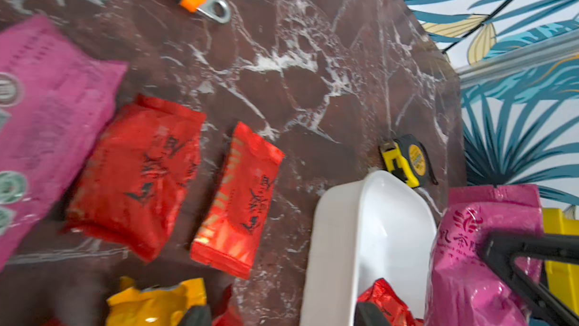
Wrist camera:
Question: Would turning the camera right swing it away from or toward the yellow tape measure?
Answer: toward

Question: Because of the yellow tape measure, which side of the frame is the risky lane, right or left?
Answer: right

